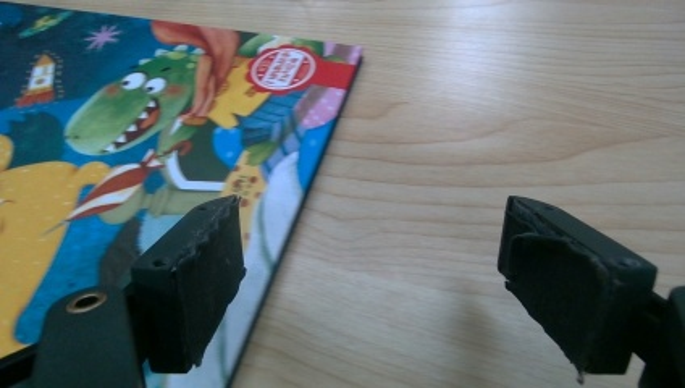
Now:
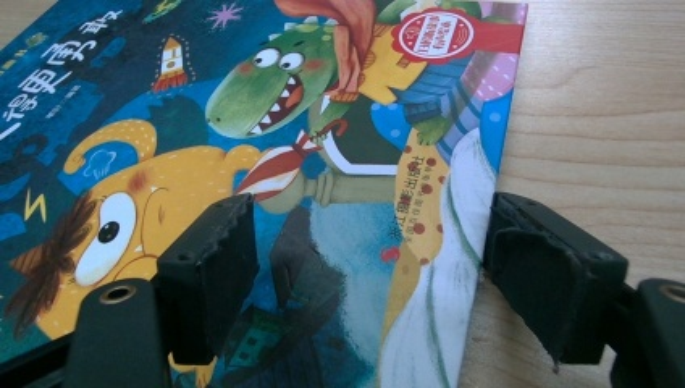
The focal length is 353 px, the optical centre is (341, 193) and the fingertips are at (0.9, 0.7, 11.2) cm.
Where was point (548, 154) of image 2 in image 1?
[355, 174]
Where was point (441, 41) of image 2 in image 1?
[286, 74]
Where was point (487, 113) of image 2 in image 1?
[307, 139]
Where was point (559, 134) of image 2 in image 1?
[367, 158]
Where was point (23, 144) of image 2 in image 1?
out of view
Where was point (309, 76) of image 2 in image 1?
[168, 100]
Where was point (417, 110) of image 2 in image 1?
[252, 134]
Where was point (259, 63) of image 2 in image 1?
[125, 86]
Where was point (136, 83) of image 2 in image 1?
[2, 97]
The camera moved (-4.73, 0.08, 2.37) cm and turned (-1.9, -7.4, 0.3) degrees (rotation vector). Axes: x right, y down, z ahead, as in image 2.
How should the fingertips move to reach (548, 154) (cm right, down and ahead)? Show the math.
In image 1: (355, 174)
Lens distortion: small
Corrected for the turn = (355, 174) rotated by (1.9, 7.4, -0.3) degrees = (401, 162)
Disparity in x = 401 - 548 = -147 px
Pixels from centre = 401 - 341 = 60 px
Depth = (focal length × move right - pixels from centre × move ahead) / disparity = (353 × (-4.73) - 60 × 2.37) / (-147) = (-1669.69 - 142.2) / (-147) = -1811.89 / (-147) = 12.3 cm
Right of the camera = (x - centre x) × depth / focal length = (548 - 341) × 12.3 / 353 = 7.2 cm
Down from the camera = (y - centre y) × depth / focal length = (154 - 193) × 12.3 / 353 = -1.4 cm
From the fingertips = (right, down, depth) - fingertips = (7.2, -1.4, 12.3) - (0.9, 0.7, 11.2) = (6.3, -2.1, 1.1) cm
If I closed now, would that point be between the fingertips? no
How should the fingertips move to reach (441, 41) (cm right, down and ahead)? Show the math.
In image 1: (286, 74)
Lens distortion: small
Corrected for the turn = (286, 74) rotated by (1.9, 7.4, -0.3) degrees = (331, 62)
Disparity in x = 331 - 441 = -110 px
Pixels from centre = 331 - 341 = -10 px
Depth = (focal length × move right - pixels from centre × move ahead) / disparity = (353 × (-4.73) - (-10) × 2.37) / (-110) = (-1669.69 - (-23.7)) / (-110) = -1645.99 / (-110) = 15.0 cm
Right of the camera = (x - centre x) × depth / focal length = (441 - 341) × 15.0 / 353 = 4.2 cm
Down from the camera = (y - centre y) × depth / focal length = (41 - 193) × 15.0 / 353 = -6.5 cm
From the fingertips = (right, down, depth) - fingertips = (4.2, -6.5, 15.0) - (0.9, 0.7, 11.2) = (3.3, -7.2, 3.8) cm
If I closed now, would that point be between the fingertips? no
